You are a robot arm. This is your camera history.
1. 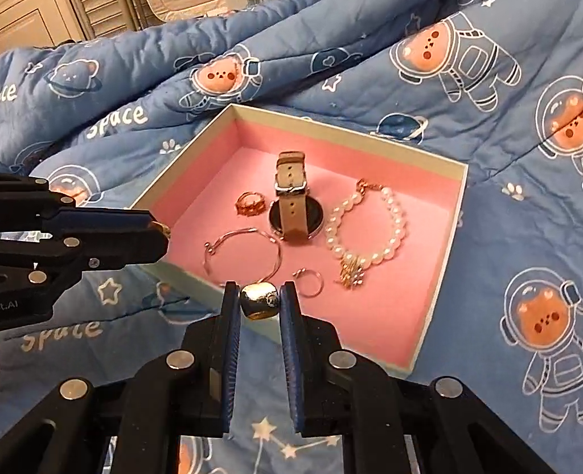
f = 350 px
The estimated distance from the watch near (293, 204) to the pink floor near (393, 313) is 96mm.
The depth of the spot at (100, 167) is 292mm.
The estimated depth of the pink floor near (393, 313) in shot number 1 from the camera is 218mm.
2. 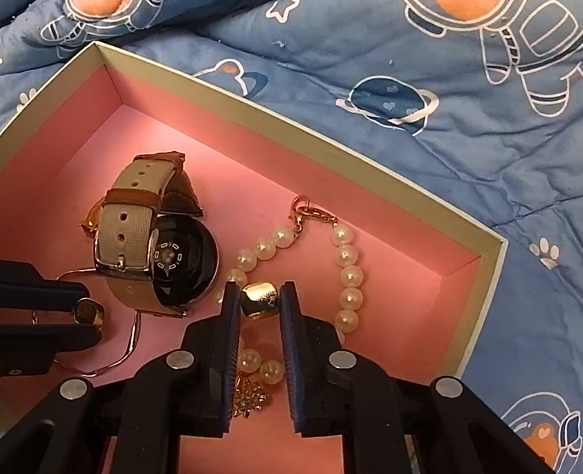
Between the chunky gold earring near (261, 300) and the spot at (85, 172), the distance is 117mm.
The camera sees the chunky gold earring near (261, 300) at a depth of 123mm.
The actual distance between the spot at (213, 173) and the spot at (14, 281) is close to 102mm.
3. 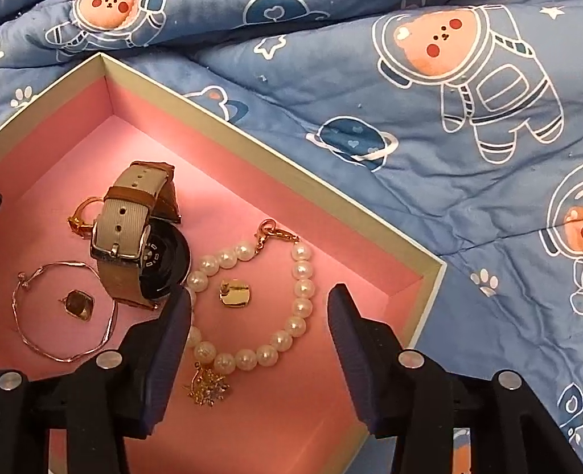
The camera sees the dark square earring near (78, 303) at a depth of 138mm.
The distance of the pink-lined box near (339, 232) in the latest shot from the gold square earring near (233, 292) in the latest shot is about 56mm.
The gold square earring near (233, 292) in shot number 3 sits 161mm from the camera.
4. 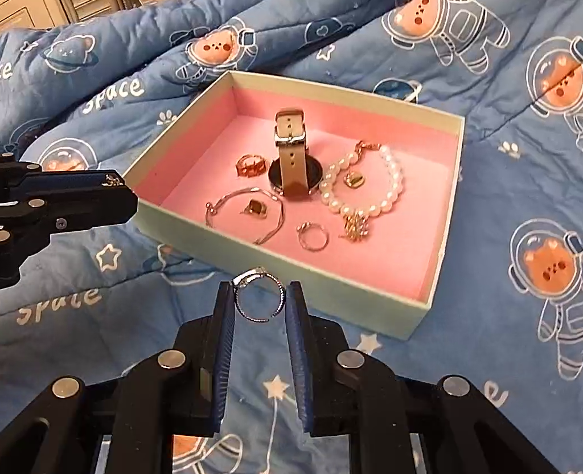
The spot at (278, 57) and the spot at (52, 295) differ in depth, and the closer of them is the spot at (52, 295).
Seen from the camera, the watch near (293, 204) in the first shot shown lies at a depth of 220mm.
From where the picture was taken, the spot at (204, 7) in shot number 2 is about 171mm away.
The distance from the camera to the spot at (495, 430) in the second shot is 58mm.
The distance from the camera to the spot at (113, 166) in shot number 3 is 174mm.
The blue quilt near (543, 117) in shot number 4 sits 238mm from the camera.
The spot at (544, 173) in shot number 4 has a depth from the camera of 242mm.
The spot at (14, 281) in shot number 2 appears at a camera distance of 98mm.
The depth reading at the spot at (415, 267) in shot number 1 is 235mm.
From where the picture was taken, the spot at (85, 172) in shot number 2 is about 159mm away.
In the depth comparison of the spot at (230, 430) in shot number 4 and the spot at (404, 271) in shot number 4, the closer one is the spot at (230, 430) in shot number 4.
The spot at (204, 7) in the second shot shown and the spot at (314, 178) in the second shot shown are 130mm apart.
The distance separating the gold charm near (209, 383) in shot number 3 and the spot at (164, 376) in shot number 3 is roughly 66mm.
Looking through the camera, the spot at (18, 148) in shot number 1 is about 282mm away.
